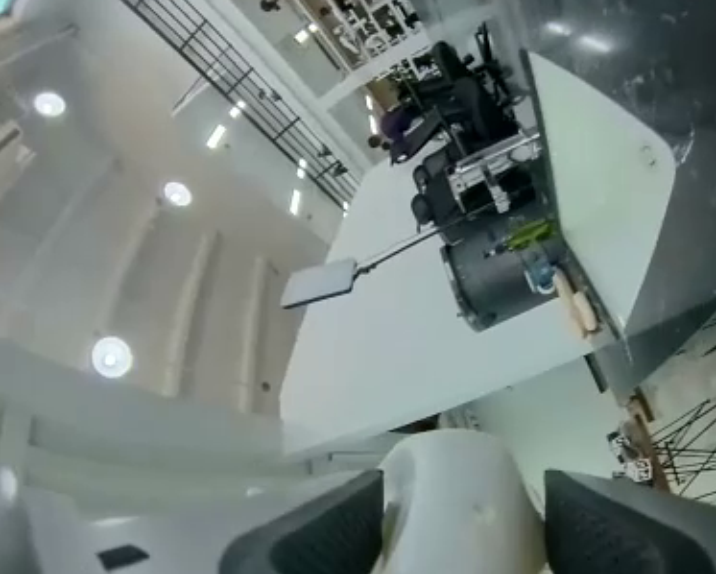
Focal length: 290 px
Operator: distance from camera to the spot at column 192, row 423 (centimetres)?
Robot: 147cm
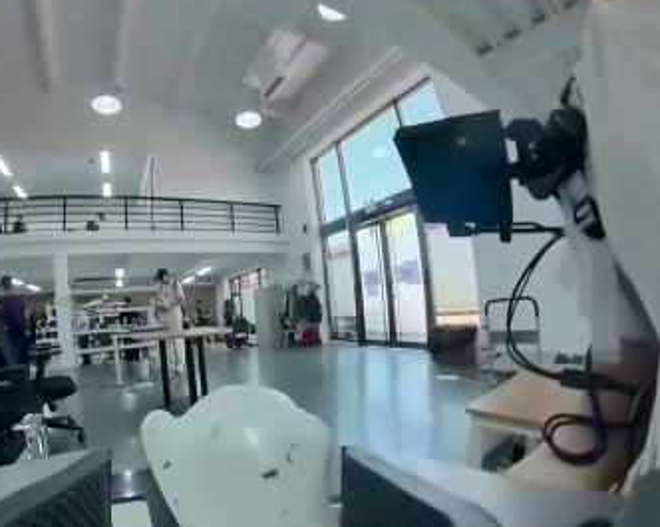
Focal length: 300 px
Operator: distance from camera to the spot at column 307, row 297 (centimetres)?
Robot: 637cm
